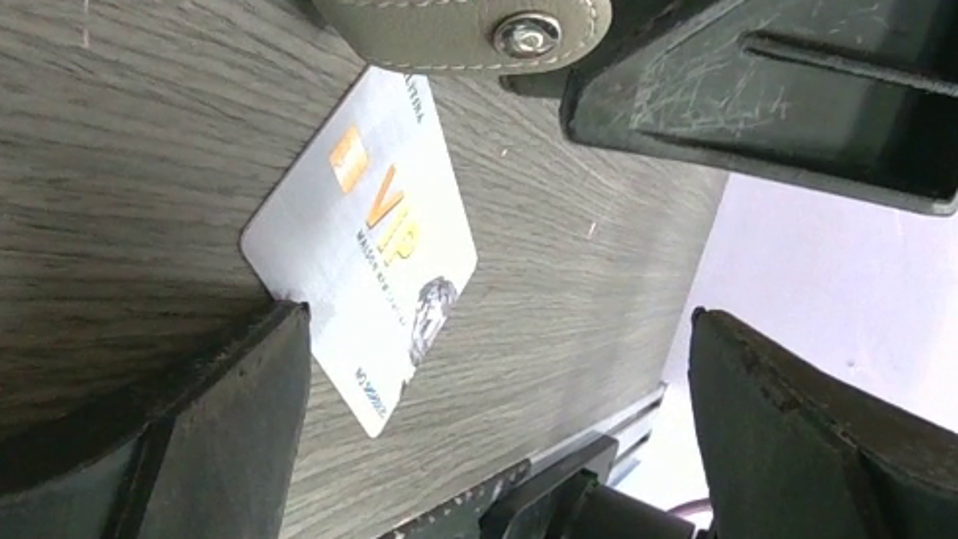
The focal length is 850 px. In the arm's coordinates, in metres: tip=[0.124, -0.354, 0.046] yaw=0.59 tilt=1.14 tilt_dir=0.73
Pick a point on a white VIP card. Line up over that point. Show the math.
White VIP card: pixel (359, 251)
Spot straight below the gripper: (334, 274)
Error right in the picture ≈ 0.008 m
Error up in the picture ≈ -0.001 m
Picture right, in the arm's axes = (cos(yaw), sin(yaw)) = (cos(0.59), sin(0.59)) = (0.831, 0.556)
Picture up, in the arm's axes = (-sin(yaw), cos(yaw)) = (-0.556, 0.831)
Move = error right * picture right + error up * picture up = 0.008 * (0.831, 0.556) + (-0.001) * (-0.556, 0.831) = (0.007, 0.004) m
Target = tip + move = (0.124, -0.354) + (0.007, 0.004) = (0.131, -0.350) m
Length of the move = sqrt(0.007^2 + 0.004^2) = 0.008 m
Lined up to begin with (within 0.02 m)? 0.008 < 0.02, so yes
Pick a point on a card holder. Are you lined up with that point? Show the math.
Card holder: pixel (453, 22)
Spot straight below the gripper: (334, 274)
Error right in the picture ≈ 0.005 m
Error up in the picture ≈ 0.056 m
Picture right, in the arm's axes = (cos(yaw), sin(yaw)) = (cos(0.59), sin(0.59)) = (0.831, 0.556)
Picture up, in the arm's axes = (-sin(yaw), cos(yaw)) = (-0.556, 0.831)
Move = error right * picture right + error up * picture up = 0.005 * (0.831, 0.556) + 0.056 * (-0.556, 0.831) = (-0.027, 0.049) m
Target = tip + move = (0.124, -0.354) + (-0.027, 0.049) = (0.097, -0.305) m
Length of the move = sqrt((-0.027)^2 + 0.049^2) = 0.056 m
Lined up (within 0.02 m)? 0.056 >= 0.02, so no
